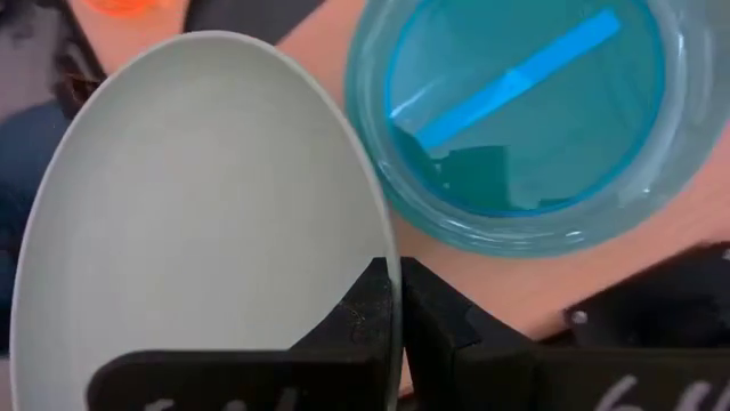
distance camera the point at (132, 152)
Measure in centimetres.
17.3
Estimate the distance from the camera to the point at (426, 45). Measure in centimetres.
17.4
How far from the camera would you say the point at (471, 225) is, in centimetres?
17.4
What is the depth value of the point at (514, 101), in centimetres?
16.6
Work out how far the point at (514, 101) is from the point at (415, 170). Measure in centimetres.
5.4
